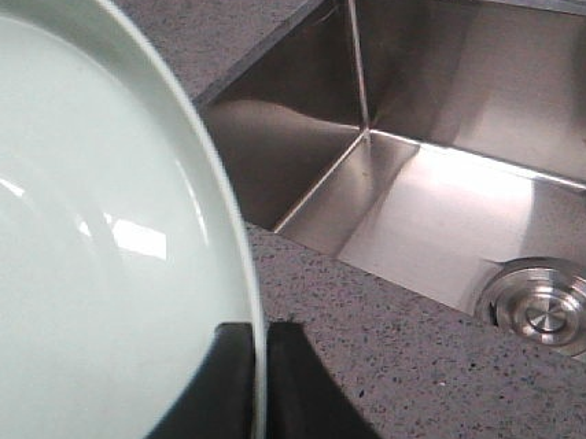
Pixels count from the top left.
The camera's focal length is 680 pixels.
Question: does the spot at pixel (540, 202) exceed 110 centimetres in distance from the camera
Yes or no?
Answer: no

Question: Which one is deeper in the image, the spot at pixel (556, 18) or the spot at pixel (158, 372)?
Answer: the spot at pixel (556, 18)

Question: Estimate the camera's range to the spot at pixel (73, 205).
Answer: 15.0 centimetres

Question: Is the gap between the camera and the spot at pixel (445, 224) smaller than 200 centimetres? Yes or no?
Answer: yes

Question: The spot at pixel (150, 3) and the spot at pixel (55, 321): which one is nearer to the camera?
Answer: the spot at pixel (55, 321)

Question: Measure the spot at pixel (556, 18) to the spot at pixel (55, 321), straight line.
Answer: 58.5 centimetres

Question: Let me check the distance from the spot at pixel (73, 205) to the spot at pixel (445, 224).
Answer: 61.0 centimetres

